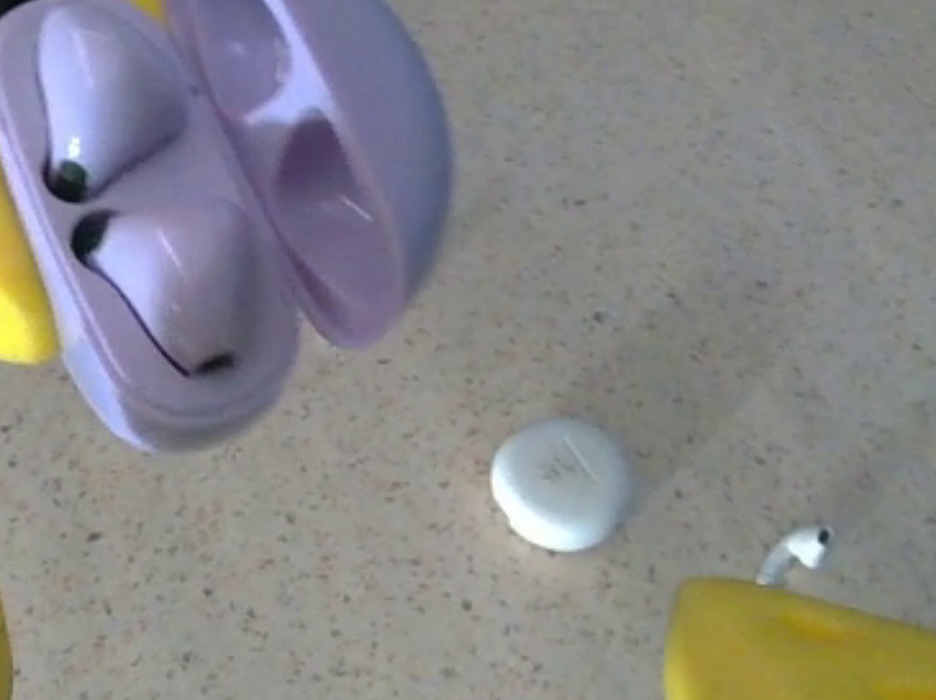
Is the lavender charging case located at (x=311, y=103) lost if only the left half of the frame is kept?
no
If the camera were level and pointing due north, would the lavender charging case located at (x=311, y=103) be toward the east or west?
west
